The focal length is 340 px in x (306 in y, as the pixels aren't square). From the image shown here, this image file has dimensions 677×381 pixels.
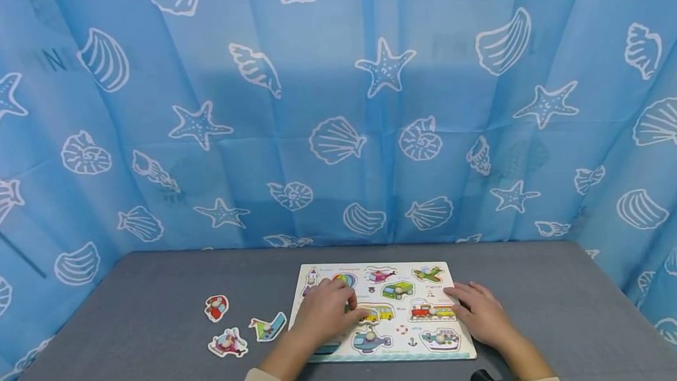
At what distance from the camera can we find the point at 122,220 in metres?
0.75

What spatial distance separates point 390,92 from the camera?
531mm

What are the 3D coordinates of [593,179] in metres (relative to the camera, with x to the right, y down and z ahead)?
(0.501, -0.024, 0.629)

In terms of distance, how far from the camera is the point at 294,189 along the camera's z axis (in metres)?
0.67

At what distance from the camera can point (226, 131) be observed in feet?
1.99

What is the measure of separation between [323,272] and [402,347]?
22.7 centimetres

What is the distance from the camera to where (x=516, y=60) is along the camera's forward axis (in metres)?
0.50

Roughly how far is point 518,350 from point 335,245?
0.42 m

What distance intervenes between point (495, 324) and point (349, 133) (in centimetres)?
40.8

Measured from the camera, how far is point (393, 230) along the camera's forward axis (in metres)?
0.72

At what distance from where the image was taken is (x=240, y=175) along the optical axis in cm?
65.8

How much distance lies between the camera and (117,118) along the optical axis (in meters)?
0.62

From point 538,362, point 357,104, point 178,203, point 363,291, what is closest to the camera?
point 538,362

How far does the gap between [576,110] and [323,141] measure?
435 millimetres

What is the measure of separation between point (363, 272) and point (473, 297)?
0.717 feet

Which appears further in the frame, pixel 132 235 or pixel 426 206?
pixel 132 235

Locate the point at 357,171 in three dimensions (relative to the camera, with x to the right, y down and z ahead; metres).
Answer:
(0.036, -0.039, 0.629)

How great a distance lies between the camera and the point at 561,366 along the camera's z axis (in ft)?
1.54

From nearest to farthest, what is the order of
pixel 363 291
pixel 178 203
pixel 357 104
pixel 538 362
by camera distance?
pixel 538 362 → pixel 357 104 → pixel 363 291 → pixel 178 203

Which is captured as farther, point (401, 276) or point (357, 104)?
point (401, 276)

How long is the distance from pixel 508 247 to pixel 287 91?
58.2 centimetres

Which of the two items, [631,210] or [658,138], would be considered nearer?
[658,138]

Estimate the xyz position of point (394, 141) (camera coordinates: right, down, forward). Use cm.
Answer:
(9.9, -9.6, 59.5)
